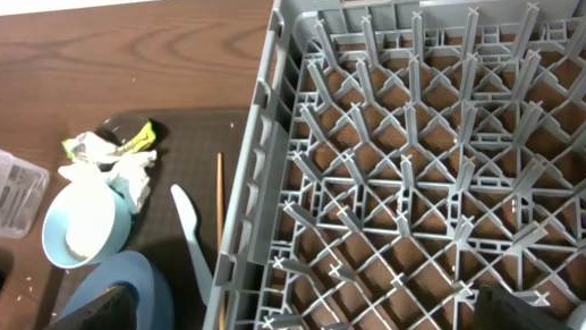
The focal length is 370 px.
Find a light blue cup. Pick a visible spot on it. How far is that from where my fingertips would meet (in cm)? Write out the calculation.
Where the fingertips would meet: pixel (306, 316), depth ≈ 9.5 cm
Light blue cup: pixel (85, 201), depth ≈ 50.9 cm
Forward = object depth − fingertip depth = 50.9 − 9.5 = 41.4 cm
Right of the fingertips ≈ -30.8 cm
Down from the fingertips ≈ -0.8 cm
Straight-line distance = √(forward² + right² + down²) = √(41.4² + (-30.8)² + (-0.8)²) = 51.6 cm
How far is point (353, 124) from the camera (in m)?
0.444
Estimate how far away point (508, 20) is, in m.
0.415
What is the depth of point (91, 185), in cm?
48.8
